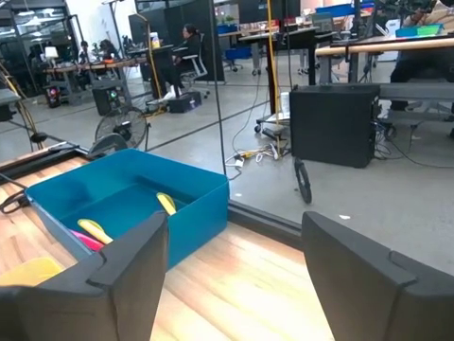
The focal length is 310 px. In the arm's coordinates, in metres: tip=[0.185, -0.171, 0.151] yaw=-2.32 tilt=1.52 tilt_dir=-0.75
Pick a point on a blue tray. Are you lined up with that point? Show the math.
Blue tray: pixel (130, 205)
Going straight down, the gripper lands: below the image
Error right in the image ~ -0.159 m
Error up in the image ~ 0.350 m
Image right, in the arm's axes = (cos(yaw), sin(yaw)) = (cos(-2.32), sin(-2.32)) = (-0.681, -0.732)
Image up, in the arm's axes = (-sin(yaw), cos(yaw)) = (0.732, -0.681)
Move = error right * image right + error up * image up = -0.159 * (-0.681, -0.732) + 0.350 * (0.732, -0.681) = (0.364, -0.122) m
New position = tip + move = (0.185, -0.171) + (0.364, -0.122) = (0.549, -0.293) m
Distance to move = sqrt(0.364**2 + (-0.122)**2) = 0.384 m
Lined up (within 0.02 m)? 0.384 >= 0.02, so no
